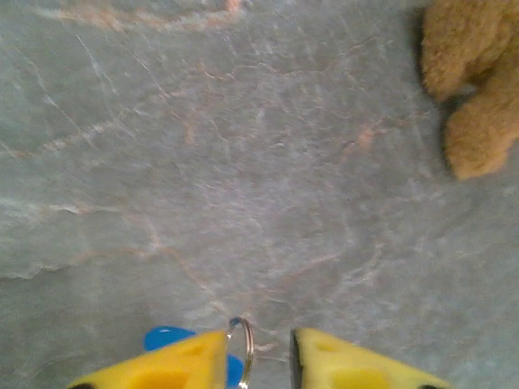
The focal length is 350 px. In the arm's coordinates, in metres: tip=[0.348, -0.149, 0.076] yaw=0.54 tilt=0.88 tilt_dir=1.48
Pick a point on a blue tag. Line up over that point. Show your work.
Blue tag: pixel (161, 337)
Going straight down, the gripper lands at: (173, 331)
Gap right in the image ≈ -0.006 m
Gap up in the image ≈ -0.001 m
Image right, in the arm's axes = (cos(yaw), sin(yaw)) = (cos(0.54), sin(0.54)) = (0.858, 0.514)
Image up, in the arm's axes = (-sin(yaw), cos(yaw)) = (-0.514, 0.858)
Move = gap right × image right + gap up × image up = -0.006 × (0.858, 0.514) + (-0.001) × (-0.514, 0.858) = (-0.005, -0.004) m
Goal = tip + move = (0.348, -0.149) + (-0.005, -0.004) = (0.343, -0.153) m
Length of the move = √((-0.005)² + (-0.004)²) = 0.006 m
Lined up before the move (within 0.02 m)? 0.006 < 0.02, so yes
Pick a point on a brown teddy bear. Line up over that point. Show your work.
Brown teddy bear: pixel (487, 44)
Going straight down, the gripper lands at: (173, 331)
Gap right in the image ≈ 0.201 m
Gap up in the image ≈ 0.183 m
Image right, in the arm's axes = (cos(yaw), sin(yaw)) = (cos(0.54), sin(0.54)) = (0.858, 0.514)
Image up, in the arm's axes = (-sin(yaw), cos(yaw)) = (-0.514, 0.858)
Move = gap right × image right + gap up × image up = 0.201 × (0.858, 0.514) + 0.183 × (-0.514, 0.858) = (0.078, 0.260) m
Goal = tip + move = (0.348, -0.149) + (0.078, 0.260) = (0.426, 0.111) m
Length of the move = √(0.078² + 0.260²) = 0.271 m
Lined up before the move (within 0.02 m)? 0.271 ≥ 0.02, so no
